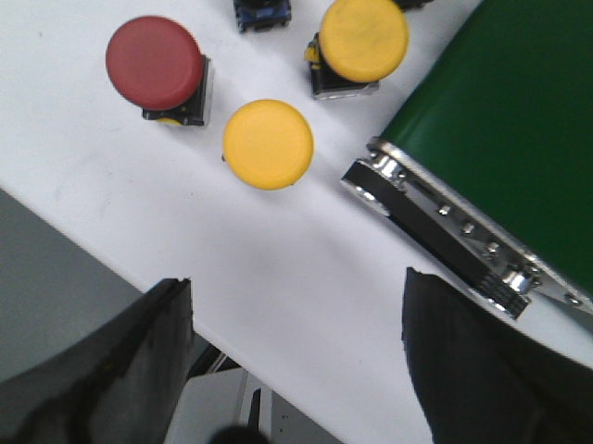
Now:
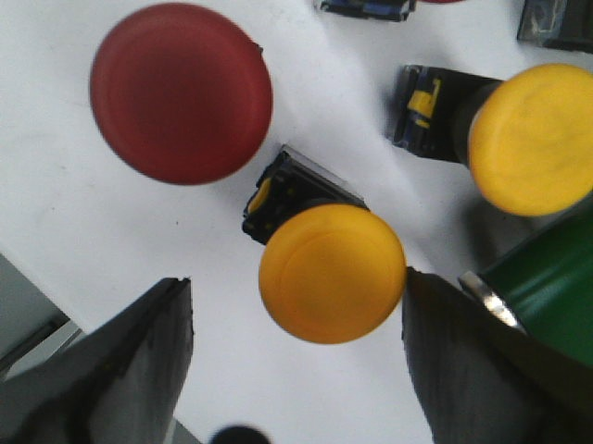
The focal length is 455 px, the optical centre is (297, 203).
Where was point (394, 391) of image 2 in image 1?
[391, 293]
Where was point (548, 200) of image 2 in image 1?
[378, 65]
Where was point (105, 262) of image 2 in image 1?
[150, 234]
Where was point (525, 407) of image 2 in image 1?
on the gripper
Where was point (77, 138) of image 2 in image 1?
[116, 152]
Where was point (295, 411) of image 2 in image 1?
[317, 327]
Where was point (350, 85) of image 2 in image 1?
[278, 72]
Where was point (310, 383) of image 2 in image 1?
[322, 300]
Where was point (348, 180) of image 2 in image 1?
hidden
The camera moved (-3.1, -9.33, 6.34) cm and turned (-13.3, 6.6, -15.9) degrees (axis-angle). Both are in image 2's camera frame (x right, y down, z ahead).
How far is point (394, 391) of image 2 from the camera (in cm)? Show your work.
Match in image 1: (391, 293)
Lens distortion: small
Corrected for the turn = (391, 293) rotated by (13.3, -6.6, 15.9) degrees = (324, 201)
Parallax in y = 201 - 391 = -190 px
Pixels from centre = 201 - 203 = -2 px
Depth = (focal length · move down - pixels from centre · move ahead) / parallax = (455 · (-9.33) - (-2) · 6.34) / (-190) = (-4245.15 - (-12.68)) / (-190) = -4232.47 / (-190) = 22.3 cm
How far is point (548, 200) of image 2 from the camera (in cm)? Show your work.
Match in image 1: (378, 65)
Lens distortion: small
Corrected for the turn = (378, 65) rotated by (13.3, -6.6, 15.9) degrees = (383, -32)
Parallax in y = -32 - 200 = -232 px
Pixels from centre = -32 - 203 = -235 px
Depth = (focal length · move down - pixels from centre · move ahead) / parallax = (455 · (-9.33) - (-235) · 6.34) / (-232) = (-4245.15 - (-1489.9)) / (-232) = -2755.25 / (-232) = 11.9 cm
